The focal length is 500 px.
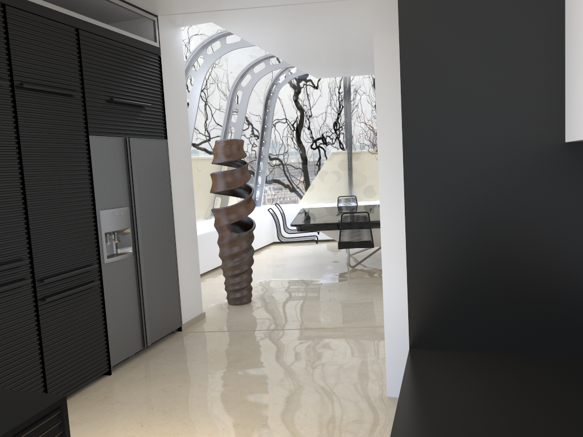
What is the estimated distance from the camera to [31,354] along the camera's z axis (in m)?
3.14

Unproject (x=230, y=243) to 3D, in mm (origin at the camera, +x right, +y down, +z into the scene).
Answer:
(-661, 268, 5454)

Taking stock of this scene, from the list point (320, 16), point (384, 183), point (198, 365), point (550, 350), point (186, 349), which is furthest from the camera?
point (320, 16)

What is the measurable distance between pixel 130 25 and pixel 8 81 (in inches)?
74.3

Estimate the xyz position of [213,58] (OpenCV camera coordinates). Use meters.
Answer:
(-1.01, -2.07, 6.53)

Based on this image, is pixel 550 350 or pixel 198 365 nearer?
pixel 550 350

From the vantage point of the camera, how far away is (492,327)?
64.0 inches

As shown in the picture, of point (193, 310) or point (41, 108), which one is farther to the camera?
point (193, 310)

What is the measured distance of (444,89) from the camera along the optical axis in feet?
5.21

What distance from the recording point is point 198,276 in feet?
16.8

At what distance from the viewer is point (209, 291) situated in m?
6.35

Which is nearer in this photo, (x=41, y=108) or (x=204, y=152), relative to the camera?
(x=41, y=108)

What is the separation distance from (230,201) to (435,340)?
25.0ft

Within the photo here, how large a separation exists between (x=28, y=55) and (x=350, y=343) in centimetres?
316

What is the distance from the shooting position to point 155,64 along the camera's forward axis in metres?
4.48

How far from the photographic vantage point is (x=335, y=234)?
679 cm

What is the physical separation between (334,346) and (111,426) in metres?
1.83

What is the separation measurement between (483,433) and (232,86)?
7500 mm

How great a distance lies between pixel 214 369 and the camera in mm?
3822

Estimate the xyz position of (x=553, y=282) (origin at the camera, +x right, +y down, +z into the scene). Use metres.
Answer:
(0.81, 0.20, 1.56)

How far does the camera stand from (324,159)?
9.96 m

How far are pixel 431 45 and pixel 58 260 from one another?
9.20 feet

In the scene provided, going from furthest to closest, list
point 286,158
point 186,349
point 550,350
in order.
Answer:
point 286,158, point 186,349, point 550,350
